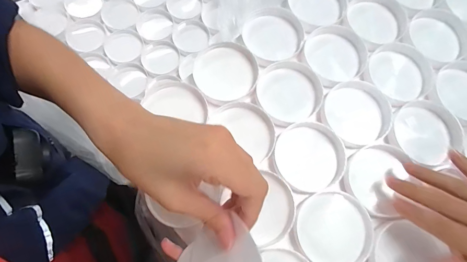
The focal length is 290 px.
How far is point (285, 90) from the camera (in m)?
0.340
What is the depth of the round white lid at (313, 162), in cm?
32.6
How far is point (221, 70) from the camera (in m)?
0.342
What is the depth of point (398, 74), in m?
0.353
